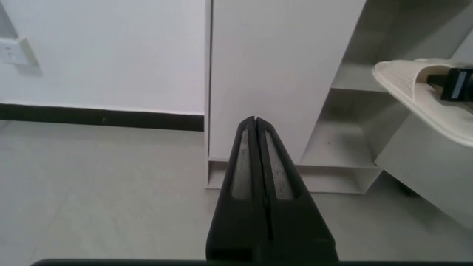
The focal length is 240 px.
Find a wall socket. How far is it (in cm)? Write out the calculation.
Pixel: (17, 55)
Edge pixels: (18, 37), (18, 64)
Apparent size = 64 − 37 = 27 px
Physical size ≈ 8.5 cm
Depth = focal length × physical size / apparent size = 240 × 8.5 / 27 = 75.6 cm
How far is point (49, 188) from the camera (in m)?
0.744
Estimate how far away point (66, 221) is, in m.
0.679
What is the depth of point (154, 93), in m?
0.871
